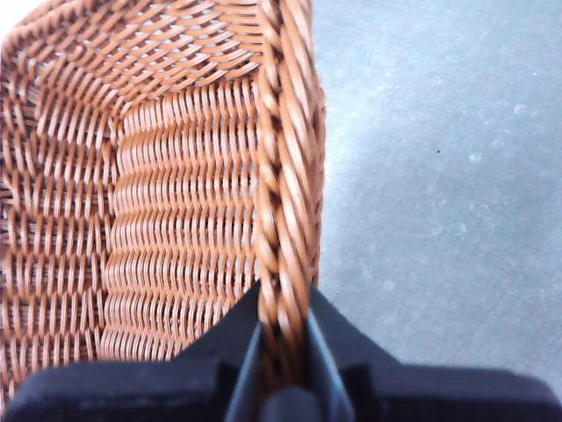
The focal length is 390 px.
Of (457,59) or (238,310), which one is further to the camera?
(457,59)

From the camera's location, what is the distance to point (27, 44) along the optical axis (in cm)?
18.9

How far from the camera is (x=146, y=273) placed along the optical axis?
22.0 cm

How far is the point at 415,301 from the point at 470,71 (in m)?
0.303

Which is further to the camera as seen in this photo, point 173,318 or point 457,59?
point 457,59

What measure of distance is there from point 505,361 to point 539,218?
0.152 m

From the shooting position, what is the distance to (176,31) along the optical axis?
18.1cm

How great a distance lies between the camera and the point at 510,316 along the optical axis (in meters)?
0.386

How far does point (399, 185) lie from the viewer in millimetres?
464

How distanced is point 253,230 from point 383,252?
0.918 ft

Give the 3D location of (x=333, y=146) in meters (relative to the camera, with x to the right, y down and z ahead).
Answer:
(0.058, -0.081, 0.505)

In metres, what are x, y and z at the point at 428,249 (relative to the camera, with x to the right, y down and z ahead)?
(0.152, 0.043, 0.428)

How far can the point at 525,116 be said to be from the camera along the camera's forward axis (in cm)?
46.4

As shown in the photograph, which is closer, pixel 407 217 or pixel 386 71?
pixel 407 217

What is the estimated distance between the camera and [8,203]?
21.0cm

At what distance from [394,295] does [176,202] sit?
0.919 ft

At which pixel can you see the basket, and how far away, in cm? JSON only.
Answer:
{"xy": [158, 194], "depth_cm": 22.8}

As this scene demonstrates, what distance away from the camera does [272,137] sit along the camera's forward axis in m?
0.101
